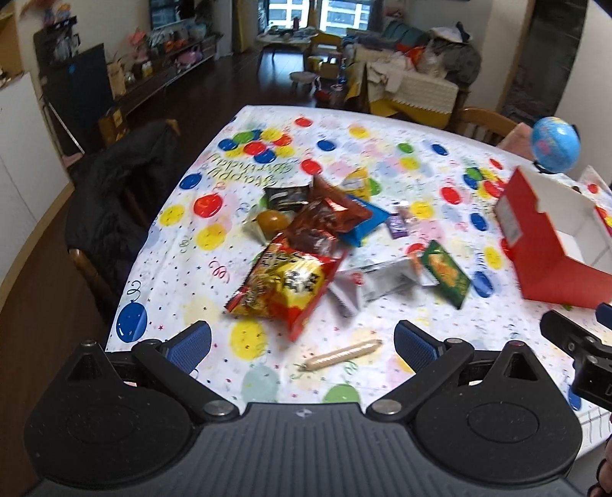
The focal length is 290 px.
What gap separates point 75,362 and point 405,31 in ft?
13.006

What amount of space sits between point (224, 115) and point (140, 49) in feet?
4.647

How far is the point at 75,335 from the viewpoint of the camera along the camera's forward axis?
101.9cm

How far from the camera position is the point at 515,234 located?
1.266 feet

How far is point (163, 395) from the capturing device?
0.194ft

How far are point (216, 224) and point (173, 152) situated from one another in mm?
338

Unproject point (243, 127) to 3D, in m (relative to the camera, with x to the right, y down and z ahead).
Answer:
(-0.130, -0.279, 0.574)

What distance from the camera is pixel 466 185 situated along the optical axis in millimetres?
504

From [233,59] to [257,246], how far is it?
14.456ft

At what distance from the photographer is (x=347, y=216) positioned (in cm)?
32.6

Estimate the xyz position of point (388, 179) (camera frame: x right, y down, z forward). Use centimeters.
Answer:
(15.2, -13.5, 48.4)

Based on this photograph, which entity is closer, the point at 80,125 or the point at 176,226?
the point at 176,226

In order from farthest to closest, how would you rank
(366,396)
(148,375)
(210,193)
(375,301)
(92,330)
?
(92,330) > (210,193) > (375,301) > (366,396) > (148,375)

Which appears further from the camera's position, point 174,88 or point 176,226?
point 174,88

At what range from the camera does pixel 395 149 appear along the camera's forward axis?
559mm

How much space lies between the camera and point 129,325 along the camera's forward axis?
283 mm

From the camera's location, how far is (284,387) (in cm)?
26.1

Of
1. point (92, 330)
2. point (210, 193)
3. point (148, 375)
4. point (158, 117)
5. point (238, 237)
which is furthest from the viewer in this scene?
point (158, 117)

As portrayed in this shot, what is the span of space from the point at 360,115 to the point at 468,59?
173.6cm

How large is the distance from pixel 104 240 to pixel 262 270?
0.969 ft

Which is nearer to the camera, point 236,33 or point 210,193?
point 210,193

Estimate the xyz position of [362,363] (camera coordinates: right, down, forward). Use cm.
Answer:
(6.2, 11.3, 28.2)

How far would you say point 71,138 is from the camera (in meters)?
1.483
